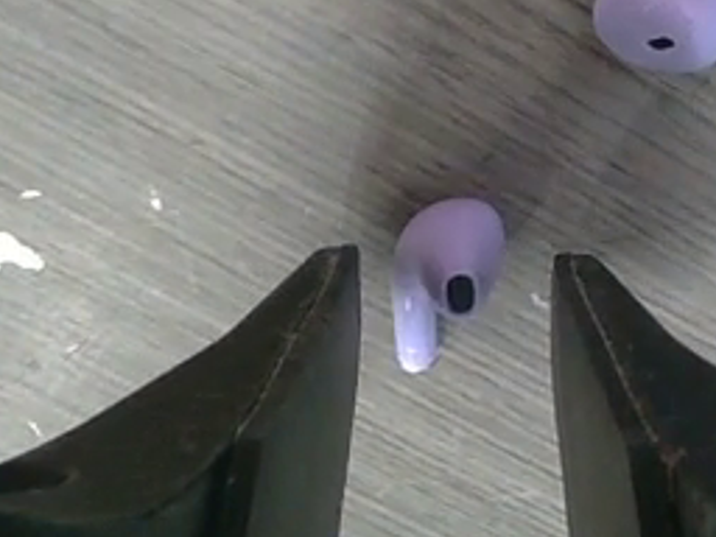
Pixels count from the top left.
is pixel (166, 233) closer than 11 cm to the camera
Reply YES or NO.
NO
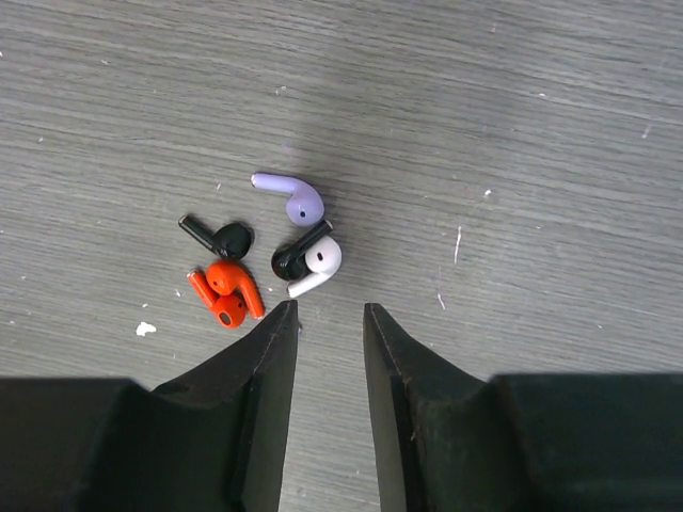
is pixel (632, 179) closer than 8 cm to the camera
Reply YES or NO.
NO
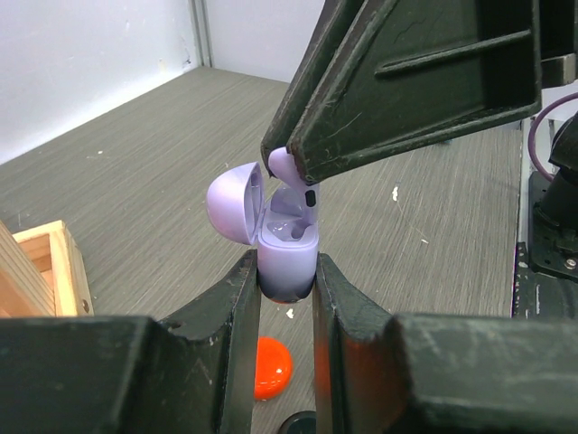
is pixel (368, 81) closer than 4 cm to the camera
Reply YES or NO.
NO
